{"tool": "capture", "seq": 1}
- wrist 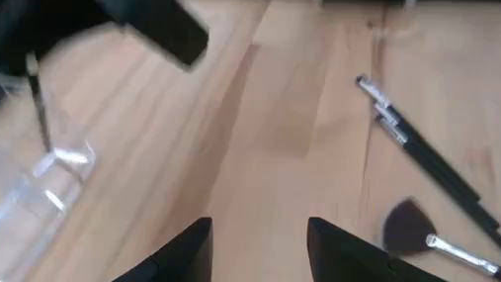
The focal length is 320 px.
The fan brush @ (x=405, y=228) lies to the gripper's right.
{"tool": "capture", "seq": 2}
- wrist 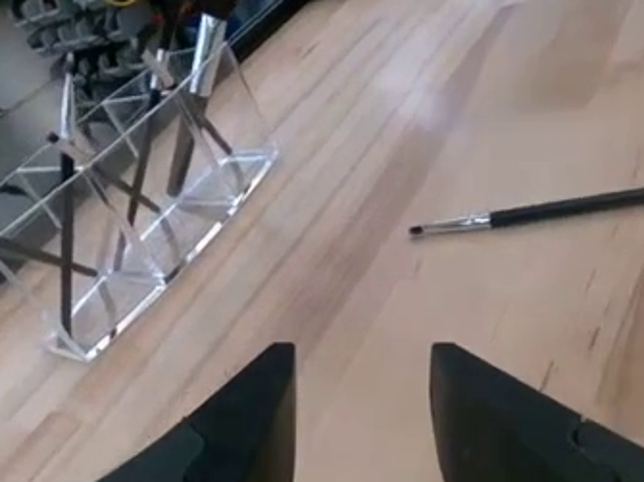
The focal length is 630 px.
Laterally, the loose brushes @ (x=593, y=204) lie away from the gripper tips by 10.3 centimetres right.
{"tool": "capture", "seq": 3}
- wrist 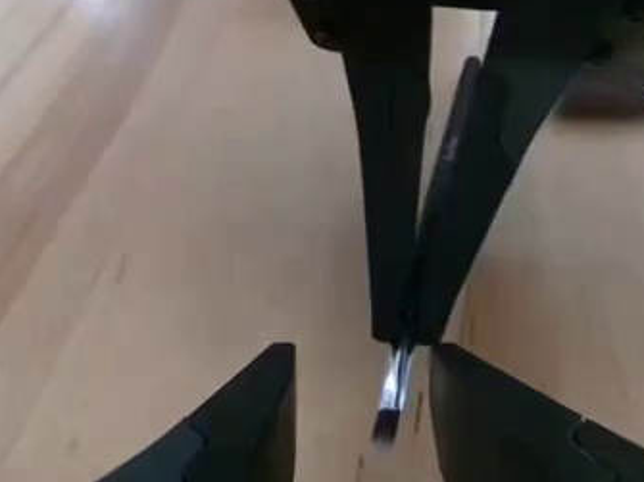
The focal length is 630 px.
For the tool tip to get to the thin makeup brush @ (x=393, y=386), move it 0.7 centimetres right, 1.2 centimetres down and 1.6 centimetres forward.
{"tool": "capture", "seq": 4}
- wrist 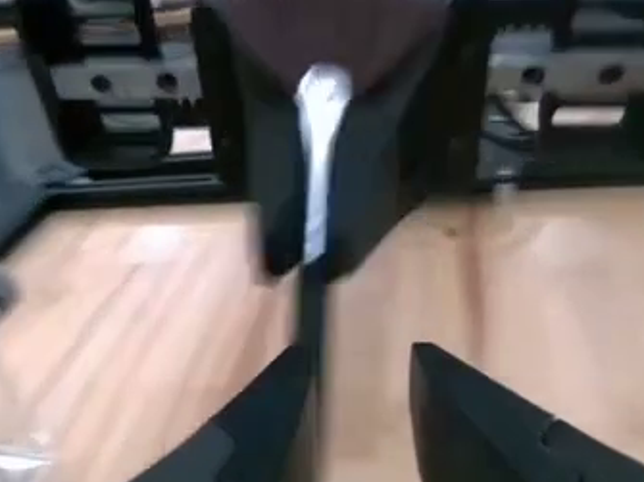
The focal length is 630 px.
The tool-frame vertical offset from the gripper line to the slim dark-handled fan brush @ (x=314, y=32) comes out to 5.8 centimetres up.
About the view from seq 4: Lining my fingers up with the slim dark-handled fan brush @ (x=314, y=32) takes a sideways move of 0.9 centimetres left.
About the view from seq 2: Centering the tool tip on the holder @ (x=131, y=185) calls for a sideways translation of 10.6 centimetres left.
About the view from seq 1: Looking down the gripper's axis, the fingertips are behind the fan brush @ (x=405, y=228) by 9.9 centimetres.
